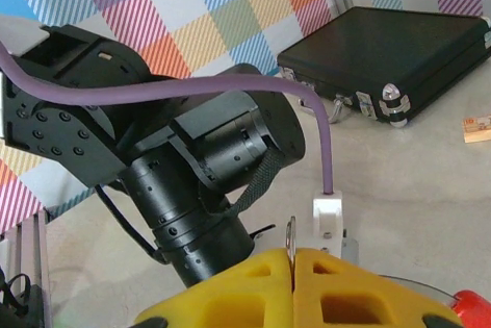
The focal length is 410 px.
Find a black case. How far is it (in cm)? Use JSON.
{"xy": [387, 62], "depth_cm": 55.7}
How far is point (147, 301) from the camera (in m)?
0.453
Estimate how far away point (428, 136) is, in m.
0.507
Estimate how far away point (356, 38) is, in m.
0.664
